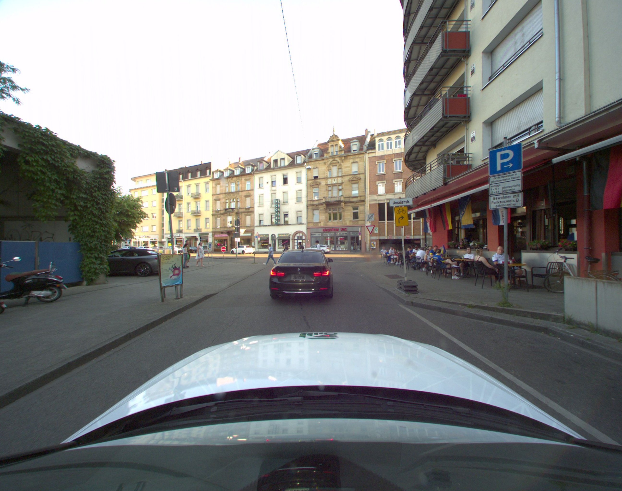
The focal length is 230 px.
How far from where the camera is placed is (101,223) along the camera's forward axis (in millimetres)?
9139

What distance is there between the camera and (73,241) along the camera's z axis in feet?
29.5

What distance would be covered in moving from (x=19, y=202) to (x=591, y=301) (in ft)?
54.9

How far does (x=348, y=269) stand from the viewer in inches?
570

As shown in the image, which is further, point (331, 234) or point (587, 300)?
point (331, 234)

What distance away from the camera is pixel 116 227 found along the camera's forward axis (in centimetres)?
972

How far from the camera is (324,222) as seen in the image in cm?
4147

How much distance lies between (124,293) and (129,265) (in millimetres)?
5091

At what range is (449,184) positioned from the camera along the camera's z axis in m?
9.93

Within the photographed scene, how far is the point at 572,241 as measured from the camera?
6385mm

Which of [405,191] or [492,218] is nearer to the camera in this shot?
[492,218]

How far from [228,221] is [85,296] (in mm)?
44360

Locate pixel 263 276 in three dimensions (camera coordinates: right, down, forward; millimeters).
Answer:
(-2616, 1620, 11836)

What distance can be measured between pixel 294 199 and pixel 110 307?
129 feet

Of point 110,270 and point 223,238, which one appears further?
point 223,238

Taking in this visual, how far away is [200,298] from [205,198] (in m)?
51.8

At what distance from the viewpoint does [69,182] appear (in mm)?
7968

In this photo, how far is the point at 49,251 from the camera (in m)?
7.47

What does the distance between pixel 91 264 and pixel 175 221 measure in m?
54.3

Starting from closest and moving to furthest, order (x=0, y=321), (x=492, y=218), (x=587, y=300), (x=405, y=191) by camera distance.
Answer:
1. (x=587, y=300)
2. (x=0, y=321)
3. (x=492, y=218)
4. (x=405, y=191)

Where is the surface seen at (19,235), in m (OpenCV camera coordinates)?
(-11.33, -0.34, 8.92)

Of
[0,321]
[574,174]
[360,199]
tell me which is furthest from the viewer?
[360,199]

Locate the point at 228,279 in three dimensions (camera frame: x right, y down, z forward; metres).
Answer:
(-4.09, 1.64, 10.96)
